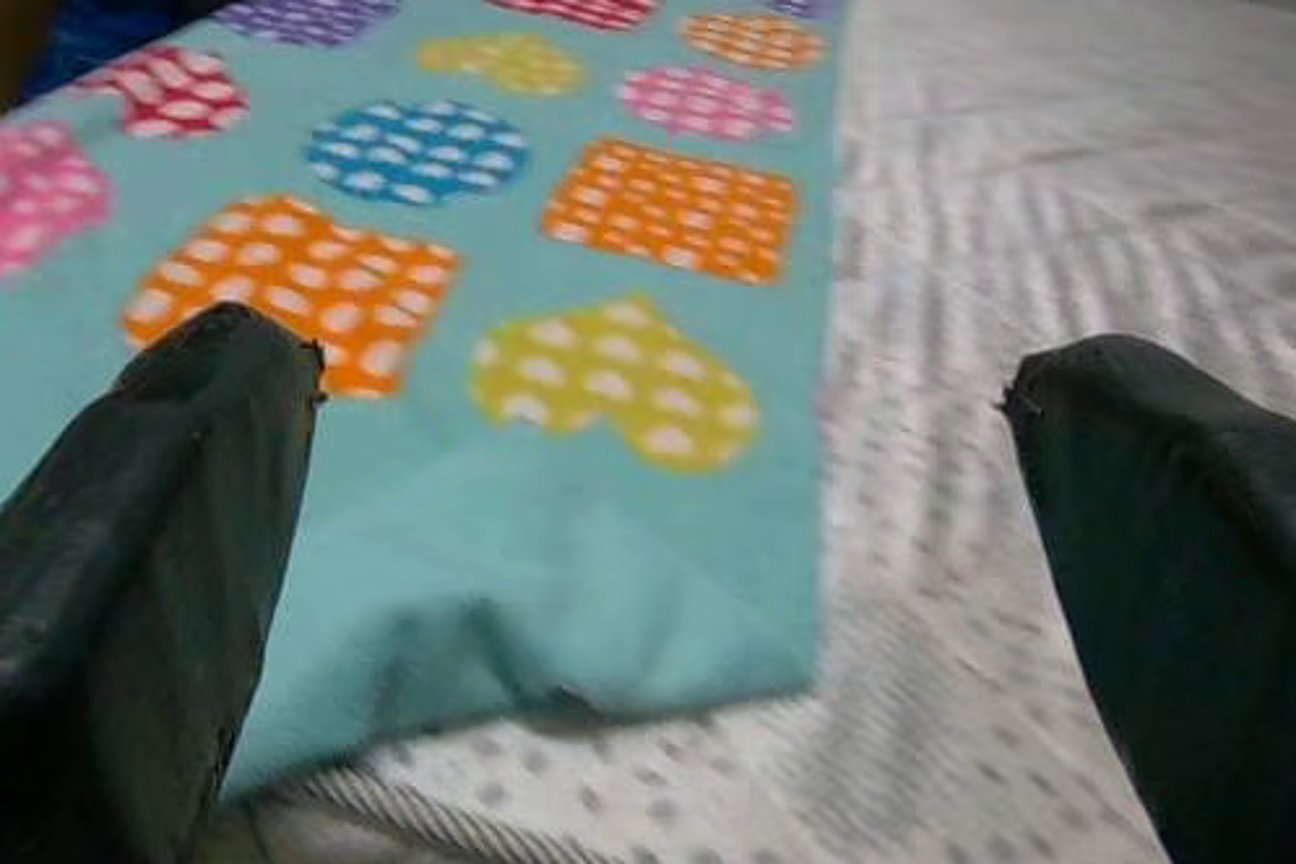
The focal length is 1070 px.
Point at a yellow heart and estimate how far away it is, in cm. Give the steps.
Location: (615, 360)
Opposite edges: (488, 336), (757, 409)
Size in the image = √((757 - 488)² + (409 - 336)²) = 279 px
Physical size ≈ 12.4 cm
Distance = focal length · physical size / size in the image = 1070 · 12.4 / 279 = 47.6 cm
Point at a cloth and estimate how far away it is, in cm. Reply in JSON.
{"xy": [563, 295], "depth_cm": 52.1}
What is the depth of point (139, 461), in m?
0.067
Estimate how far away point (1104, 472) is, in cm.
8.6
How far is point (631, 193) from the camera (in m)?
0.620
